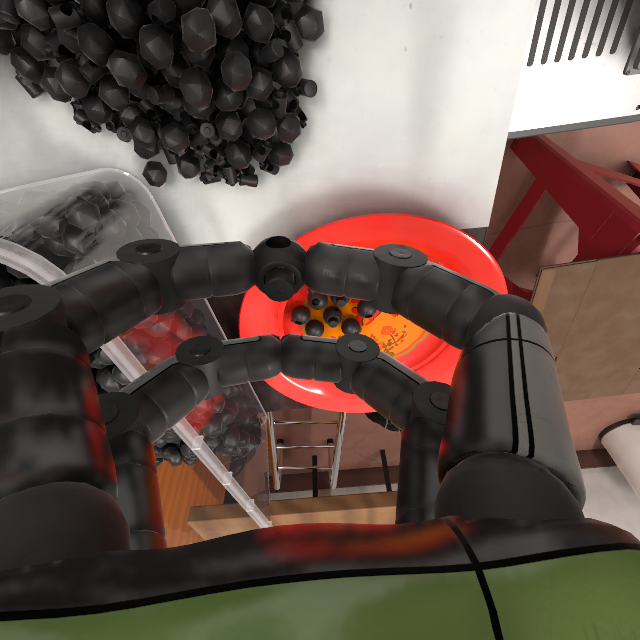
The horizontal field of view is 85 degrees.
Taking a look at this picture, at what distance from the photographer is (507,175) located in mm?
954

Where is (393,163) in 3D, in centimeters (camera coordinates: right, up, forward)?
(5.3, 11.2, 25.0)

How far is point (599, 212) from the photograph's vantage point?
666 millimetres

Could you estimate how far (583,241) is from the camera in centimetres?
69.0

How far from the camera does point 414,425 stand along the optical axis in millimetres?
100

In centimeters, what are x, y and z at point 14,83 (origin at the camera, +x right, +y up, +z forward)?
(-18.6, 14.4, 21.4)

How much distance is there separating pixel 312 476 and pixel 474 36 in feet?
6.354

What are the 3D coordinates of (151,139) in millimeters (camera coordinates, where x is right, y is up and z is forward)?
(-101, 108, 210)

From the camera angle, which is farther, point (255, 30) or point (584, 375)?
point (584, 375)

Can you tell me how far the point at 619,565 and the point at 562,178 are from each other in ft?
3.045

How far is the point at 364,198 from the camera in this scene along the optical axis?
0.874 feet

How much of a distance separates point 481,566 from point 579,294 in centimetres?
77.7

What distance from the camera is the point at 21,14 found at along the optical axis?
17.0 cm

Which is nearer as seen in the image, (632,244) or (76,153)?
(76,153)

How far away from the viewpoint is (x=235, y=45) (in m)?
0.183

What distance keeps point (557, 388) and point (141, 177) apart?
0.280 meters

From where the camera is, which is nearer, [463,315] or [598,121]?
[463,315]

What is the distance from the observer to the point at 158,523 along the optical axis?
0.253 ft

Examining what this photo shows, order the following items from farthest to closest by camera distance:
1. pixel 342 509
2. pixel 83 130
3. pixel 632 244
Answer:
pixel 632 244 → pixel 342 509 → pixel 83 130

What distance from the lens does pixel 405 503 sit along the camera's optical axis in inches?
3.28

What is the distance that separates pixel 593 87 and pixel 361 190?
2.107 ft

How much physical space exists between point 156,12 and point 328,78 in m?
0.098

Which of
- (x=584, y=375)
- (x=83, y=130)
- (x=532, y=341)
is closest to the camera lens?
(x=532, y=341)
